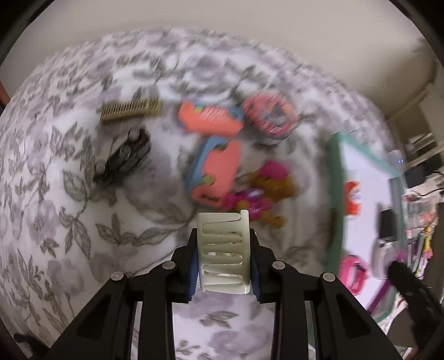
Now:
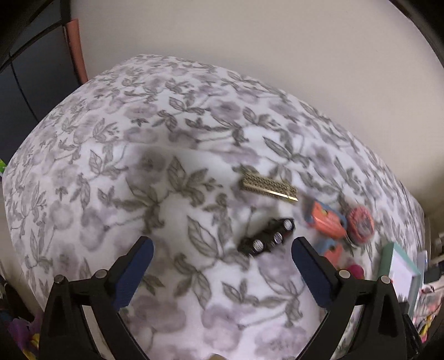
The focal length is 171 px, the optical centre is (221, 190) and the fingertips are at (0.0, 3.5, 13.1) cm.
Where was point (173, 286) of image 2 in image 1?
[64, 242]
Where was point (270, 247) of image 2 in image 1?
[119, 166]
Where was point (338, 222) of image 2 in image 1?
[225, 115]
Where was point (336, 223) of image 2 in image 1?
[220, 116]
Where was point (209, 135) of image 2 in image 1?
[82, 94]
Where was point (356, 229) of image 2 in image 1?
[259, 119]
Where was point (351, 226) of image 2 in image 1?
[250, 117]
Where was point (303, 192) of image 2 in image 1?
[175, 101]
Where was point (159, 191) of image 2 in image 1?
[45, 161]
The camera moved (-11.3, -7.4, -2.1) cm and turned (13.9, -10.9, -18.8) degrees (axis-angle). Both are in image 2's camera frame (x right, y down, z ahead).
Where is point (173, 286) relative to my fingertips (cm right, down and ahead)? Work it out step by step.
Same point in image 1: (64, 242)
Lens distortion: too large to triangulate
Estimated depth ≈ 16.6 cm
Right of the camera ≈ -5.4 cm
Down from the camera ≈ 10.9 cm
Offset = (right, down, depth) - fingertips = (-5.4, 10.9, 16.6) - (0.0, 3.5, 13.1) = (-5.4, 7.4, 3.5) cm
Is that point where the fingertips would close? no
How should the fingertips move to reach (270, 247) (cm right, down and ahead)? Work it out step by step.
Same point in image 1: (119, 166)
Lens distortion: too large to triangulate
Estimated depth ≈ 17.3 cm
Right of the camera ≈ 5.3 cm
Down from the camera ≈ 6.2 cm
Offset = (right, down, depth) - fingertips = (5.3, 6.2, 17.3) - (0.0, 3.5, 13.1) = (5.3, 2.7, 4.2) cm
Is that point where the fingertips would close? no
